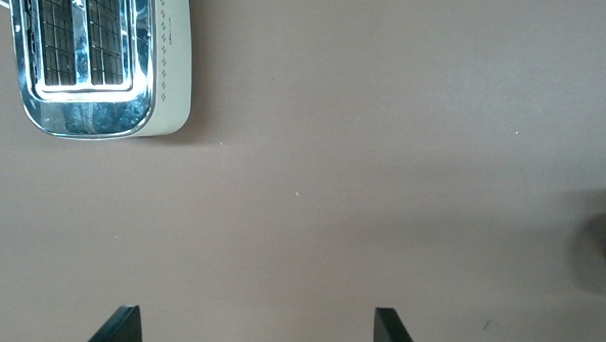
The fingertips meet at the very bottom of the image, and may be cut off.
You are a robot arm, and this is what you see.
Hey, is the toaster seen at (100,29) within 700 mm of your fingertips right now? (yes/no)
yes
